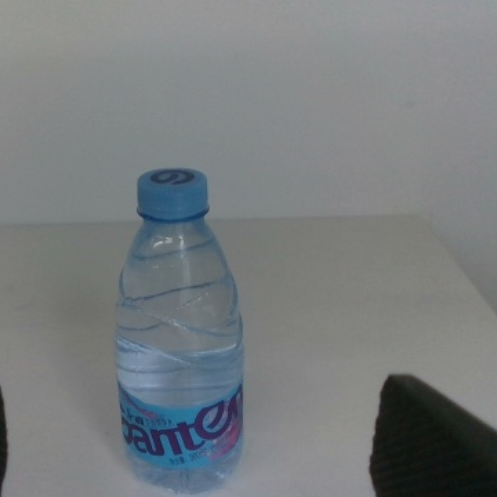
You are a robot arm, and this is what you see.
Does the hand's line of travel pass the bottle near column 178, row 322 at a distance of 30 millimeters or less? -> No
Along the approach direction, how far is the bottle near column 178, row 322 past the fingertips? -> 14.3 centimeters
